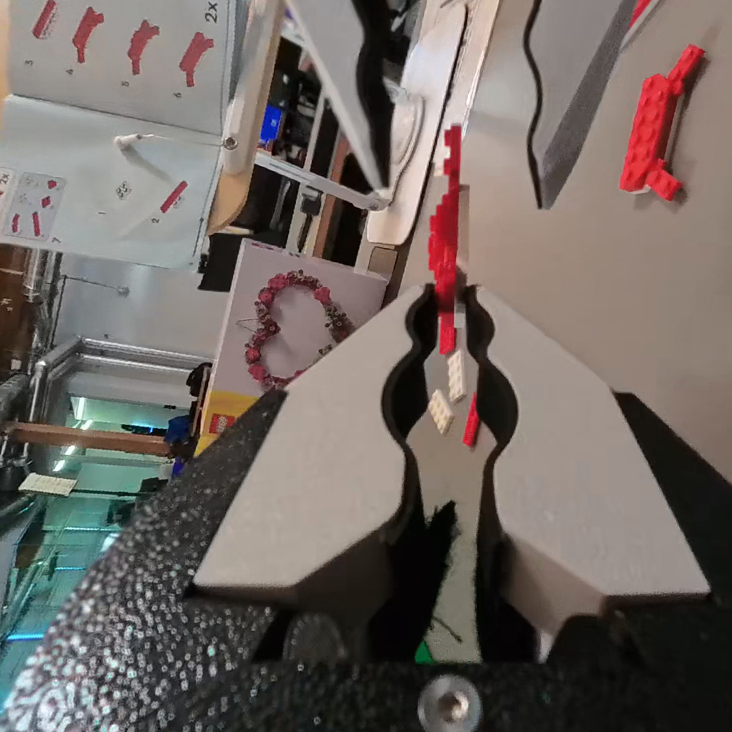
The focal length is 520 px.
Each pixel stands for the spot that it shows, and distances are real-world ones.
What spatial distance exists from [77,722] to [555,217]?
0.903ft

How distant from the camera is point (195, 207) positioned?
0.451m

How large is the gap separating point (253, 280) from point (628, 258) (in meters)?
0.359

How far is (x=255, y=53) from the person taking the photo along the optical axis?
0.458 metres

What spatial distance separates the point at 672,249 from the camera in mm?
190

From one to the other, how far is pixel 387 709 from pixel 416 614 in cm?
29.8

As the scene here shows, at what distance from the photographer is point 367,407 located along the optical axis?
0.093 meters

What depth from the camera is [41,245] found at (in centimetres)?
44.4

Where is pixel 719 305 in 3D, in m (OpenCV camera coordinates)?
(0.125, -0.022, 0.167)

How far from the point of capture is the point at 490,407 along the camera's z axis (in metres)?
0.102

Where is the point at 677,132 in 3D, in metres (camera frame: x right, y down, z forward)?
(0.130, -0.098, 0.197)

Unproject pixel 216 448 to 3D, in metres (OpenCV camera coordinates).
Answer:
(-0.023, 0.013, 0.089)

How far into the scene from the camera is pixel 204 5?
0.428 meters

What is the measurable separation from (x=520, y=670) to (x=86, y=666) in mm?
46

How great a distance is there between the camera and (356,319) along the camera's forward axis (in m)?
0.533

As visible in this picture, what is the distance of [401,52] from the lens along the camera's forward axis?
194.8cm
